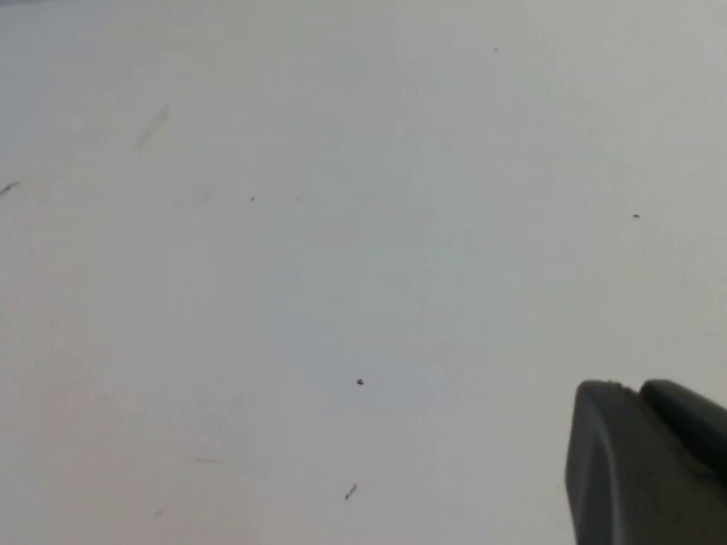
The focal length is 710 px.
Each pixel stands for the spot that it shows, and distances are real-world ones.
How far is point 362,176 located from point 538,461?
0.588 feet

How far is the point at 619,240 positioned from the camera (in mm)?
321

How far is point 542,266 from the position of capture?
31.6cm

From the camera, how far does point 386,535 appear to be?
9.30 inches

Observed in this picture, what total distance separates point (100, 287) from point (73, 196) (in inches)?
2.86

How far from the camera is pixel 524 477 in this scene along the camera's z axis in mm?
245

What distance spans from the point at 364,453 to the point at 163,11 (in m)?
0.37

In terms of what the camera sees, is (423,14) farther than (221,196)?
Yes

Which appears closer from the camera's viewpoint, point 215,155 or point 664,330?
point 664,330

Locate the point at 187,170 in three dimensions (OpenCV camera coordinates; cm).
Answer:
(-9.6, -5.6, 38.9)

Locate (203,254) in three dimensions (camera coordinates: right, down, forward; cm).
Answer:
(-7.8, -0.9, 34.7)

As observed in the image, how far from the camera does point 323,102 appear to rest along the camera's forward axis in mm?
415

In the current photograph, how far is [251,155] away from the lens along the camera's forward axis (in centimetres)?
39.1

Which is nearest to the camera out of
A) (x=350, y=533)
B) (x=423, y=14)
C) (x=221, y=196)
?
(x=350, y=533)

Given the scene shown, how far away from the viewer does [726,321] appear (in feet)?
0.93

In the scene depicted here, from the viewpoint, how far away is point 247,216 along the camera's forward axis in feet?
1.18

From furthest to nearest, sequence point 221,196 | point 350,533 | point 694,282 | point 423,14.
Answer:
point 423,14 > point 221,196 > point 694,282 > point 350,533

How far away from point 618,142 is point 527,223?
0.247ft

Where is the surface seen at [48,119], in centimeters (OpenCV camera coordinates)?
(-19.1, -9.3, 43.3)

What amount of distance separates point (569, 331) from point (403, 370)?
0.07 m

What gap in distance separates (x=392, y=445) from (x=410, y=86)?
23.3 cm

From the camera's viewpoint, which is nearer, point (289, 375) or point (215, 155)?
point (289, 375)

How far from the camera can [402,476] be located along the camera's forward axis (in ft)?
0.82
